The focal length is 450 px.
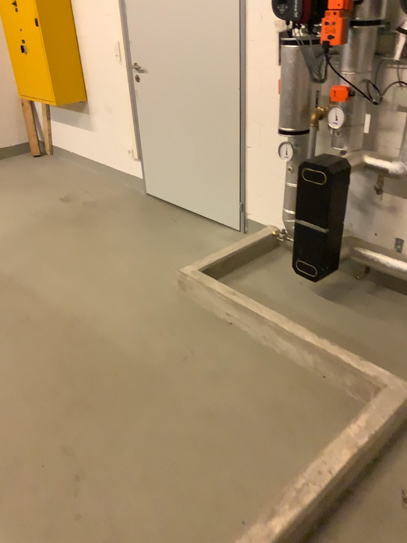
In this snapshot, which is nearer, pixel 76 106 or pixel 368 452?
pixel 368 452

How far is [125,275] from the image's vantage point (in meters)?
2.75

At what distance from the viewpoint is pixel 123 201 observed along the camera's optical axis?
12.5 feet

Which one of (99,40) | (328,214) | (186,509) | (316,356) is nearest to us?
(186,509)

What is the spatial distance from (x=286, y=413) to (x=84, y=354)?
97 centimetres

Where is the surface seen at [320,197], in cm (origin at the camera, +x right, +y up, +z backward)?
(54, 31, -208)

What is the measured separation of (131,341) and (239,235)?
48.6 inches

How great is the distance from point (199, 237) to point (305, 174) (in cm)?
122

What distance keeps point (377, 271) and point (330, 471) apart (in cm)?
132

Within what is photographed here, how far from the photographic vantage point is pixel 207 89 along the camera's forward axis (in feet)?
9.63

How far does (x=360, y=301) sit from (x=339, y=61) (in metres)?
1.19

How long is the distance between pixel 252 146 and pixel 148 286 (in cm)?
108

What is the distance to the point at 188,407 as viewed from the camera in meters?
1.83

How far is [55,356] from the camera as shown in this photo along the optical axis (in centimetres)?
214

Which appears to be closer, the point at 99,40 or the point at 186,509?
the point at 186,509

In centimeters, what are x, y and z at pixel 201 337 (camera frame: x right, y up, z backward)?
(-1, -35, -222)

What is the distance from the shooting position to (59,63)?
394 centimetres

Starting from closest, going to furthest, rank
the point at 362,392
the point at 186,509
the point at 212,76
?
1. the point at 186,509
2. the point at 362,392
3. the point at 212,76

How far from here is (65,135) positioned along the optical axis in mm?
4844

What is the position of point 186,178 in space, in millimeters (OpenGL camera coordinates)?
(-122, 666, -3449)

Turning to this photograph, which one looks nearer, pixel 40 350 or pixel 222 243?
pixel 40 350

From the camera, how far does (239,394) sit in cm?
188

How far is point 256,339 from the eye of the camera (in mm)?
2162
